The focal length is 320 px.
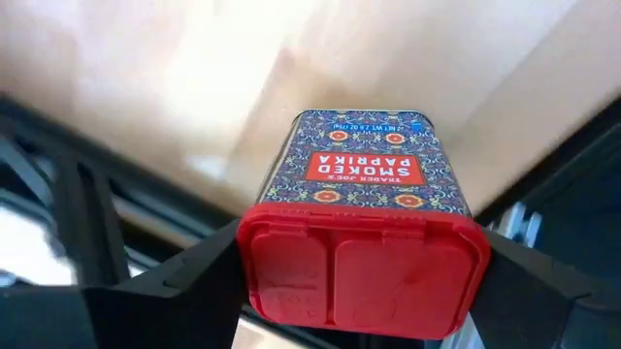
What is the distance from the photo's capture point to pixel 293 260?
0.286ft

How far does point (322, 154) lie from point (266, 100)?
72 millimetres

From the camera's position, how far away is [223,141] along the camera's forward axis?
0.602ft

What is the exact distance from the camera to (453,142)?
0.167m

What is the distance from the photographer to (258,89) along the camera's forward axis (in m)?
0.164

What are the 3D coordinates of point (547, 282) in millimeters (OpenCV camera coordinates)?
(47, 21, 62)

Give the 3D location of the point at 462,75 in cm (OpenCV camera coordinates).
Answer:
(7.1, -4.9, 14.9)

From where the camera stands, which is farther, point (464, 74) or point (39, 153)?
point (39, 153)

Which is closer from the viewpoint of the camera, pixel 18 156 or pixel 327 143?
pixel 327 143

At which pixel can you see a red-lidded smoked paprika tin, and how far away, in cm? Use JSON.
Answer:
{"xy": [361, 218], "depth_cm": 8.0}

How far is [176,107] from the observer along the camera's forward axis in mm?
175

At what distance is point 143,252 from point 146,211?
0.117 feet

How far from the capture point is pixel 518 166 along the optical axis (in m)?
0.171

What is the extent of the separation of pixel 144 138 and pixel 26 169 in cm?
6.1

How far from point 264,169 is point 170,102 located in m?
0.064

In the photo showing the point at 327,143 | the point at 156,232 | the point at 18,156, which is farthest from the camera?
the point at 156,232

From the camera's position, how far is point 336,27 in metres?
0.144

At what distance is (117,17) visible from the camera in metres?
0.153
